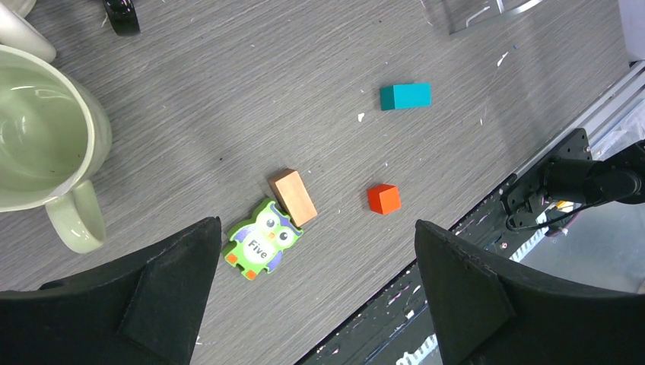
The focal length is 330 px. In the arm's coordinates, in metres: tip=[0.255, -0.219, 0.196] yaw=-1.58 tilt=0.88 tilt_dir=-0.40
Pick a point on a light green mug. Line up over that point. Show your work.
Light green mug: pixel (55, 123)
Where the gripper would land: (240, 189)
Gap right in the picture ~ -0.140 m
Gap up in the picture ~ 0.057 m
Picture right, in the arm's axes = (cos(yaw), sin(yaw)) = (cos(-1.58), sin(-1.58)) = (-0.009, -1.000)
Picture up, in the arm's axes = (-sin(yaw), cos(yaw)) = (1.000, -0.009)
Move = gap right * picture right + gap up * picture up = -0.140 * (-0.009, -1.000) + 0.057 * (1.000, -0.009) = (0.058, 0.139) m
Target = tip + move = (0.255, -0.219) + (0.058, 0.139) = (0.313, -0.080) m
Length of the move = sqrt(0.058**2 + 0.139**2) = 0.151 m
Already lined up (within 0.02 m)? 0.151 >= 0.02, so no
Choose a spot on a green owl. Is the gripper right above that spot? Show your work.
Green owl: pixel (267, 233)
Where the gripper would land: (240, 189)
Gap right in the picture ~ 0.020 m
Gap up in the picture ~ -0.041 m
Picture right, in the arm's axes = (cos(yaw), sin(yaw)) = (cos(-1.58), sin(-1.58)) = (-0.009, -1.000)
Picture up, in the arm's axes = (-sin(yaw), cos(yaw)) = (1.000, -0.009)
Move = gap right * picture right + gap up * picture up = 0.020 * (-0.009, -1.000) + (-0.041) * (1.000, -0.009) = (-0.041, -0.020) m
Target = tip + move = (0.255, -0.219) + (-0.041, -0.020) = (0.214, -0.239) m
Length of the move = sqrt((-0.041)**2 + (-0.020)**2) = 0.046 m
Lined up (within 0.02 m)? 0.046 >= 0.02, so no
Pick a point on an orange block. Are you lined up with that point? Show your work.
Orange block: pixel (383, 199)
Where the gripper would land: (240, 189)
Gap right in the picture ~ 0.147 m
Gap up in the picture ~ -0.015 m
Picture right, in the arm's axes = (cos(yaw), sin(yaw)) = (cos(-1.58), sin(-1.58)) = (-0.009, -1.000)
Picture up, in the arm's axes = (-sin(yaw), cos(yaw)) = (1.000, -0.009)
Move = gap right * picture right + gap up * picture up = 0.147 * (-0.009, -1.000) + (-0.015) * (1.000, -0.009) = (-0.016, -0.147) m
Target = tip + move = (0.255, -0.219) + (-0.016, -0.147) = (0.239, -0.366) m
Length of the move = sqrt((-0.016)**2 + (-0.147)**2) = 0.148 m
Lined up (within 0.02 m)? 0.148 >= 0.02, so no
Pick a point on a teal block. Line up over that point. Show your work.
Teal block: pixel (401, 96)
Where the gripper would land: (240, 189)
Gap right in the picture ~ 0.164 m
Gap up in the picture ~ 0.094 m
Picture right, in the arm's axes = (cos(yaw), sin(yaw)) = (cos(-1.58), sin(-1.58)) = (-0.009, -1.000)
Picture up, in the arm's axes = (-sin(yaw), cos(yaw)) = (1.000, -0.009)
Move = gap right * picture right + gap up * picture up = 0.164 * (-0.009, -1.000) + 0.094 * (1.000, -0.009) = (0.093, -0.165) m
Target = tip + move = (0.255, -0.219) + (0.093, -0.165) = (0.348, -0.384) m
Length of the move = sqrt(0.093**2 + (-0.165)**2) = 0.189 m
Already lined up (within 0.02 m)? 0.189 >= 0.02, so no
